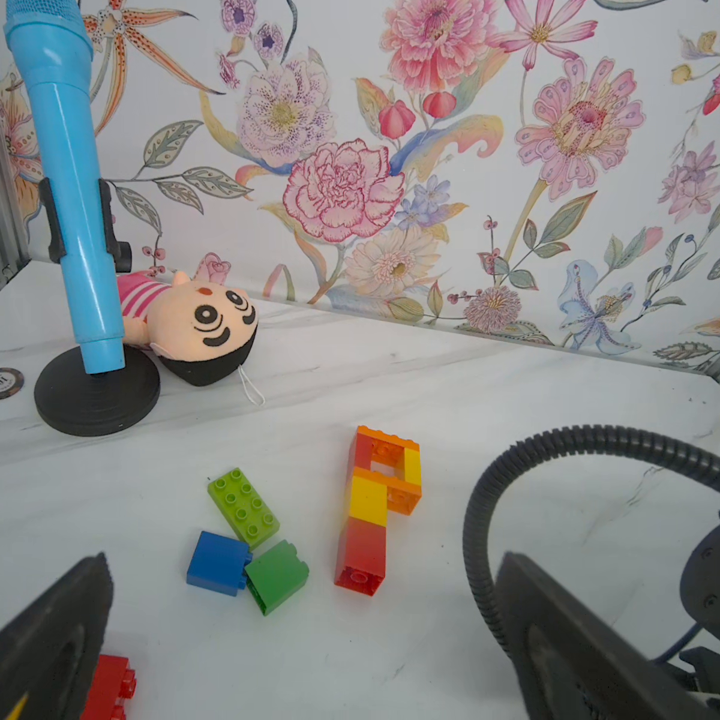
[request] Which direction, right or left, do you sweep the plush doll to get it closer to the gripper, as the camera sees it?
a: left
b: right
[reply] b
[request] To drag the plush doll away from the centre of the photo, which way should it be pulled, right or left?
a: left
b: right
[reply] a
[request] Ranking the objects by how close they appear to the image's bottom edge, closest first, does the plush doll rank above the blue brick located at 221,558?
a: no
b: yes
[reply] a
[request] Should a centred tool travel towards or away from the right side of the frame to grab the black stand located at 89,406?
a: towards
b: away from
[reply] b
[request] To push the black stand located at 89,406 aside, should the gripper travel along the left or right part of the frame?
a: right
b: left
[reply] b
